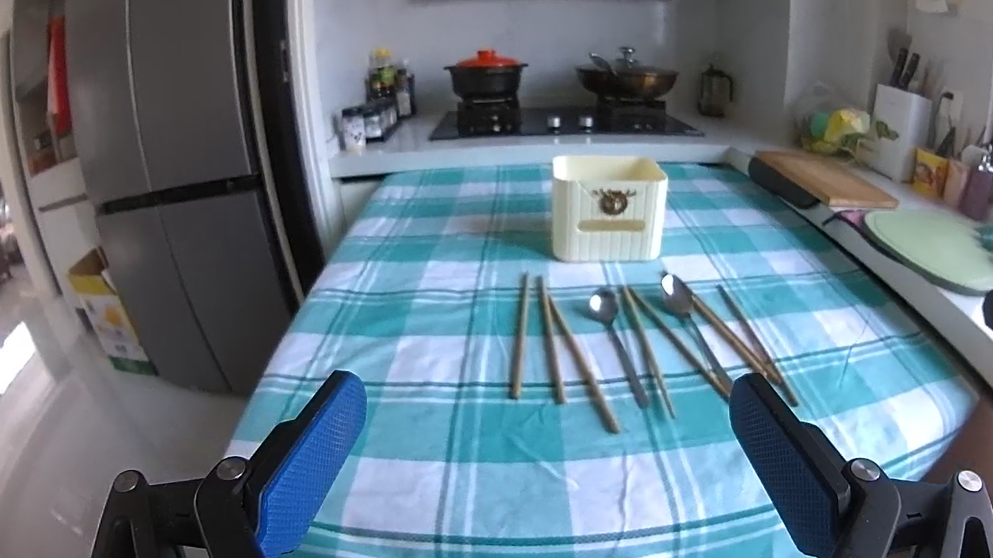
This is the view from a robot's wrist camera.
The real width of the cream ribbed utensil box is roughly 159 mm.
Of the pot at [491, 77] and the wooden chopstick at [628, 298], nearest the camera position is the wooden chopstick.
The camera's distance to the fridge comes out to 956 mm.
